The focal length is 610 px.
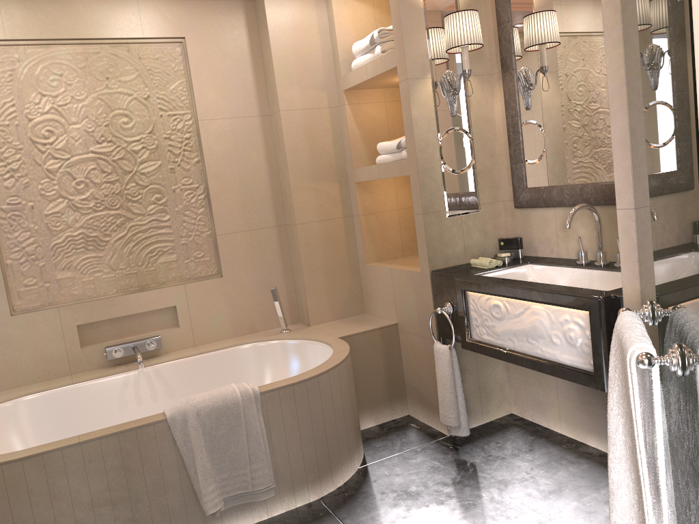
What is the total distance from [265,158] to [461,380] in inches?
66.0

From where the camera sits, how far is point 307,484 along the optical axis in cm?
259

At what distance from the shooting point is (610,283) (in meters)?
2.44

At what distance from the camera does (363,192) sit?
3550mm

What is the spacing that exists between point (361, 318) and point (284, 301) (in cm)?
47

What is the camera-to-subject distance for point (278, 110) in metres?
3.39

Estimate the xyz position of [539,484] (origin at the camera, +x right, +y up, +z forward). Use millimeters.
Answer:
(784, -920, 2498)

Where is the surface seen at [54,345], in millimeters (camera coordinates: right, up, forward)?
(-1500, -426, 3083)

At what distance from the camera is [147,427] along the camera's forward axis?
7.47ft

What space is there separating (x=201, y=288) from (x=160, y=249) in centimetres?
31

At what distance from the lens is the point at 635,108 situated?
5.50 feet

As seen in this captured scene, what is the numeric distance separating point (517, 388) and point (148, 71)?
257 cm

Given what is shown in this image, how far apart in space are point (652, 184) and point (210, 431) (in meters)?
1.76

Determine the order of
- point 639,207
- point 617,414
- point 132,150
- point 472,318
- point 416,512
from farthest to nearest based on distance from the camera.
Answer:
point 132,150 → point 472,318 → point 416,512 → point 639,207 → point 617,414

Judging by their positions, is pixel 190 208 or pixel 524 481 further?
pixel 190 208

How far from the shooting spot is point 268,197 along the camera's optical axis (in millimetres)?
3533

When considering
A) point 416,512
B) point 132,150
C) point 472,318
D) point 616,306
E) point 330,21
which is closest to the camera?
point 616,306

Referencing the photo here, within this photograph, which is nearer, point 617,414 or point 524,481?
point 617,414

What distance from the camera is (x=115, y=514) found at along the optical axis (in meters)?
2.24

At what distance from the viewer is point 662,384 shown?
144cm

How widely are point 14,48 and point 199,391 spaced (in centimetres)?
194

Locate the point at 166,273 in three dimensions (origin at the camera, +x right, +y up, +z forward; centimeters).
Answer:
(-101, -7, 333)

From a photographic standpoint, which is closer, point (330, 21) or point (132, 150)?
point (132, 150)
